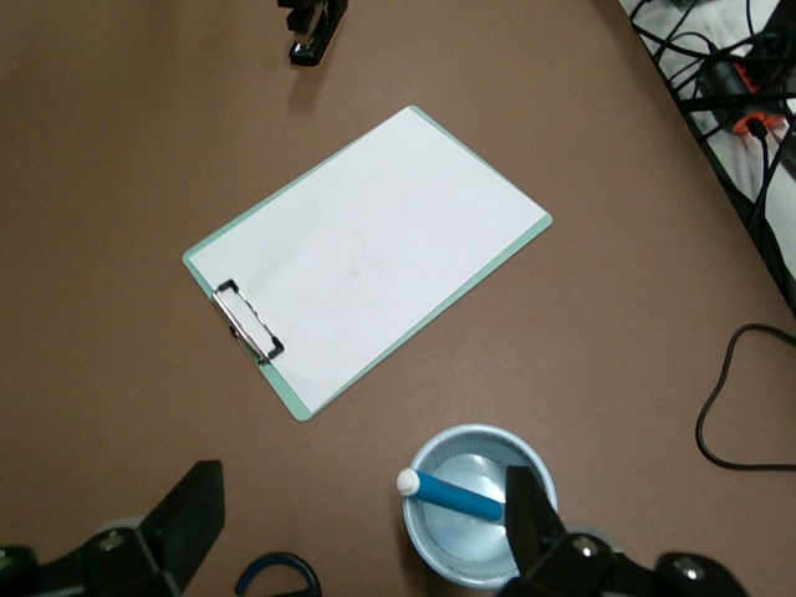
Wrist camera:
How far in the gripper's pointing direction does the scissors lie beyond the fingertips (inches)? No need to be exact. Leave out the unit.
Answer:
7
How far in the gripper's pointing direction does the blue marker lie beyond the fingertips (inches)? No need to be exact. Leave out the unit.
Answer:
4
If the gripper were to line up with the scissors, would it shift left or right?
Answer:
left
how far left right up down to get on the blue marker
Give it in inches. No need to be exact. Leave out the unit. Positive means left and down.
Answer:
(-1, +2)
